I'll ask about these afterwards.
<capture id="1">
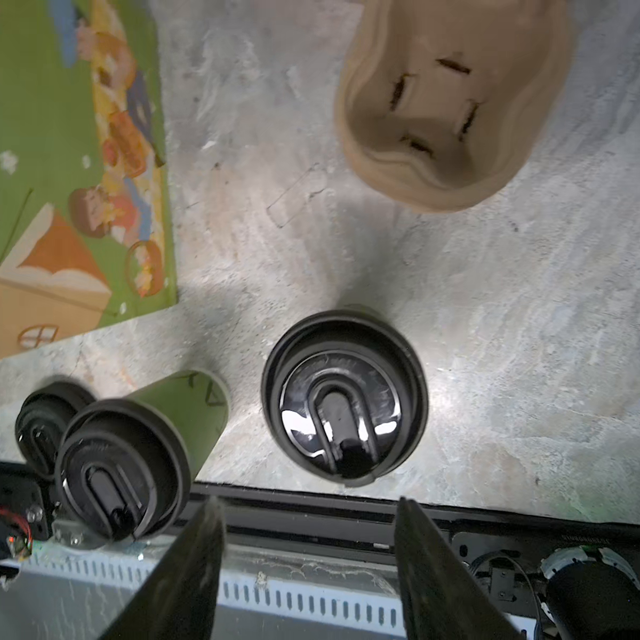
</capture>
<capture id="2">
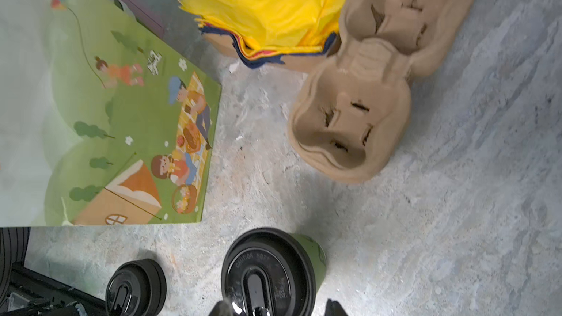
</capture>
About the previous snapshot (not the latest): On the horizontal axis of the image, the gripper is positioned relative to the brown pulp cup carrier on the left.
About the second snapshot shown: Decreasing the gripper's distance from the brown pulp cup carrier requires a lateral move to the right.
